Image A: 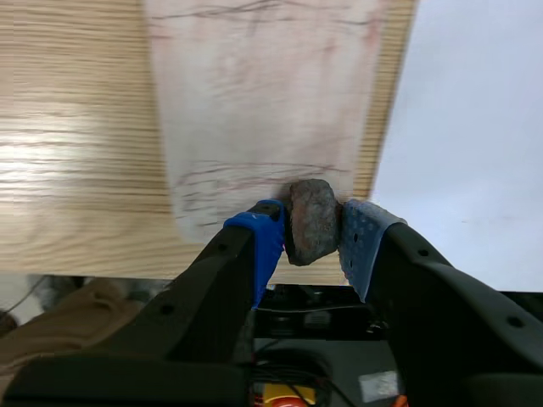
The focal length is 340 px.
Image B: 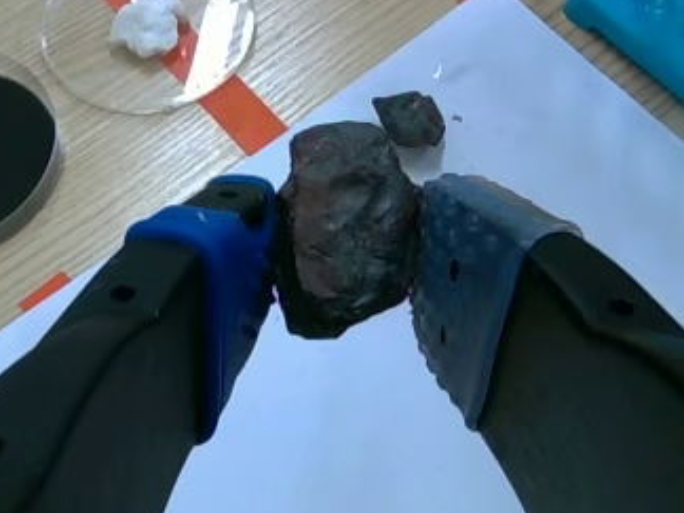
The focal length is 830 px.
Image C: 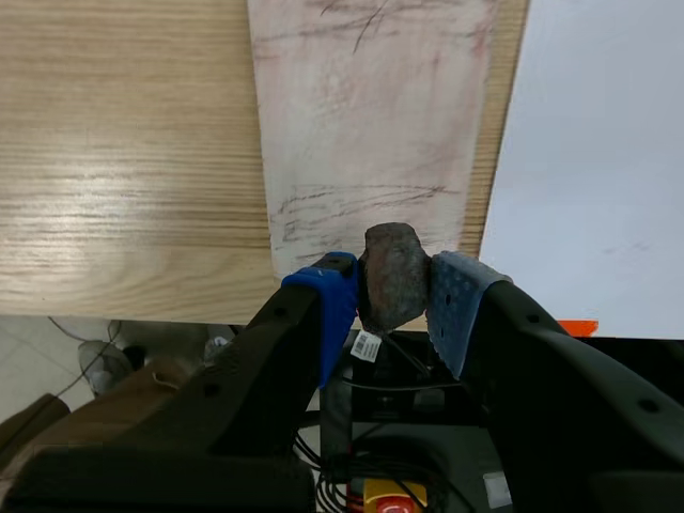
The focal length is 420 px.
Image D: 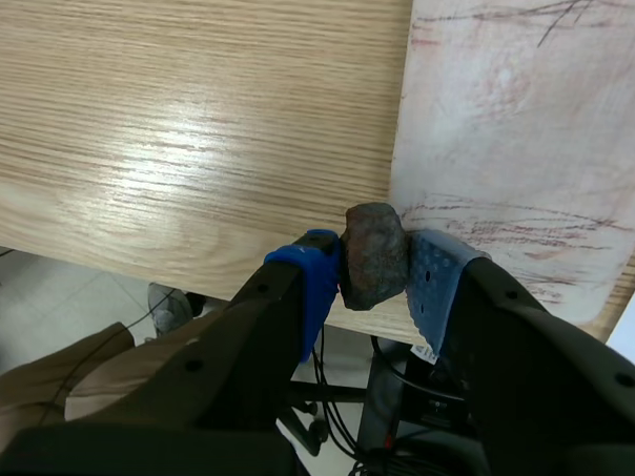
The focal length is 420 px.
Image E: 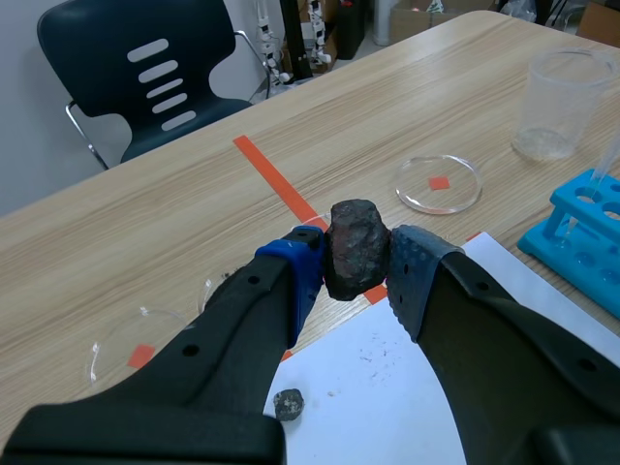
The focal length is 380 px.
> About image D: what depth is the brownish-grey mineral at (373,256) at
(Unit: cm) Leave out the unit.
13.6
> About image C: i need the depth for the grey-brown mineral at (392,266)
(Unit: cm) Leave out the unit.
13.6
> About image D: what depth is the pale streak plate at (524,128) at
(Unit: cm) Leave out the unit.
10.1
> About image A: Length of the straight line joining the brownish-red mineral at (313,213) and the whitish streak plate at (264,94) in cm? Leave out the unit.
5.3
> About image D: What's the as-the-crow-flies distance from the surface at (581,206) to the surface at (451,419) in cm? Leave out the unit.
35.0
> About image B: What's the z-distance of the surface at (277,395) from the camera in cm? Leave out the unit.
27.9
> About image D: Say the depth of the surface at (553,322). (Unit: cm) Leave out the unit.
8.5
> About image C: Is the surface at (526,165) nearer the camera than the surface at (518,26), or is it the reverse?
surface at (518,26)
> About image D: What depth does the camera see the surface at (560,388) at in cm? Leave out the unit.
7.6
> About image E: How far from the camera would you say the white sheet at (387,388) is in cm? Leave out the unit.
28.5
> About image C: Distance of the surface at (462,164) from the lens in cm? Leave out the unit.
13.2
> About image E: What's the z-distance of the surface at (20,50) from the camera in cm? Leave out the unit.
110.5
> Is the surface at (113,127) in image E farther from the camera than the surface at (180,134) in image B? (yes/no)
Yes.
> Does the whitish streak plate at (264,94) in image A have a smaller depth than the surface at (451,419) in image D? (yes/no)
Yes.
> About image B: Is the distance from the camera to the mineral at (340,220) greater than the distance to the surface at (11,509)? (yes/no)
Yes.
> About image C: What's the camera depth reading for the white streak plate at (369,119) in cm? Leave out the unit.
12.7
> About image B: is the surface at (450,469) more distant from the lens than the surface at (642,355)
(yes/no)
Yes.
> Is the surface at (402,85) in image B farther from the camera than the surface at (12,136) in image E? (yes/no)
No.
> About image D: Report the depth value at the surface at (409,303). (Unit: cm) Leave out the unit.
15.1
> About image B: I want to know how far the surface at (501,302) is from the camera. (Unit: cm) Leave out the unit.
12.1
